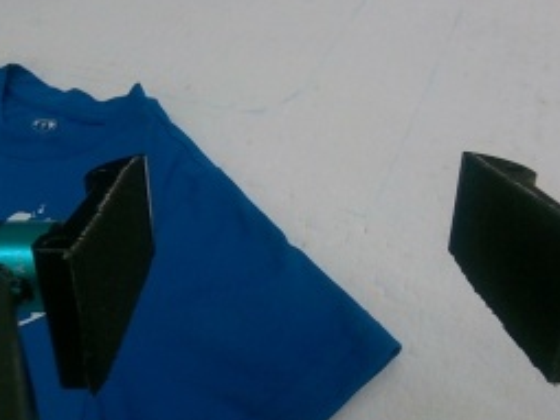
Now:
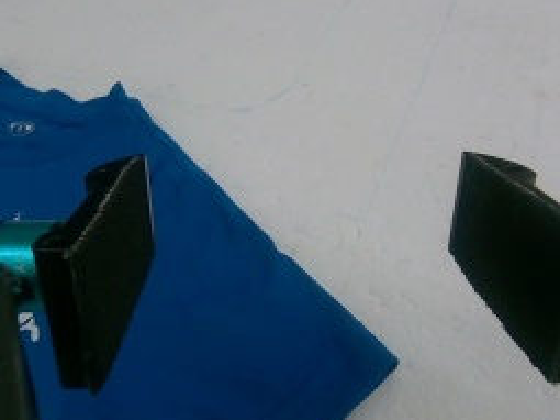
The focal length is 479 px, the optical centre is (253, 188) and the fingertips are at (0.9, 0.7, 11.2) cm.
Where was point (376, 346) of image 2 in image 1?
[381, 333]
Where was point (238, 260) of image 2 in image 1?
[250, 252]
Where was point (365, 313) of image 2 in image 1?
[371, 302]
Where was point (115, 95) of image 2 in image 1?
[134, 95]
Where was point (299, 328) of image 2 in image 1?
[308, 316]
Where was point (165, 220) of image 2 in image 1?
[181, 215]
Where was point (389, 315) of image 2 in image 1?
[393, 305]
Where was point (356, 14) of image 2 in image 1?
[366, 21]
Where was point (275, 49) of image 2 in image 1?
[287, 53]
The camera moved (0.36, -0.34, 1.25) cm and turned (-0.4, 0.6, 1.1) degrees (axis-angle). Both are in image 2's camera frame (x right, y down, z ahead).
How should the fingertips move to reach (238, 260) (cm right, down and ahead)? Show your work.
Match in image 1: (250, 252)
Lens distortion: small, but there's too little parallax to triangulate reliably
Depth: about 20.1 cm
Right of the camera = (x - centre x) * depth / focal length = (238 - 253) * 20.1 / 479 = -0.6 cm
Down from the camera = (y - centre y) * depth / focal length = (260 - 188) * 20.1 / 479 = 3.0 cm
From the fingertips = (right, down, depth) - fingertips = (-0.6, 3.0, 20.1) - (0.9, 0.7, 11.2) = (-1.5, 2.3, 8.9) cm
Is that point where the fingertips would close? no
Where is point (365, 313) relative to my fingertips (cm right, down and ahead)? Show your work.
Match in image 1: (371, 302)
Lens distortion: small
Corrected for the turn = (371, 302) rotated by (0.4, -0.6, -1.1) degrees = (368, 296)
Disparity in y = 296 - 313 = -17 px
Pixels from centre = 296 - 188 = 108 px
Depth = (focal length * move down - pixels from centre * move ahead) / disparity = (479 * (-0.34) - 108 * 1.25) / (-17) = (-162.86 - 135) / (-17) = -297.86 / (-17) = 17.5 cm
Right of the camera = (x - centre x) * depth / focal length = (365 - 253) * 17.5 / 479 = 4.1 cm
Down from the camera = (y - centre y) * depth / focal length = (313 - 188) * 17.5 / 479 = 4.6 cm
From the fingertips = (right, down, depth) - fingertips = (4.1, 4.6, 17.5) - (0.9, 0.7, 11.2) = (3.2, 3.9, 6.3) cm
Is that point where the fingertips would close? no
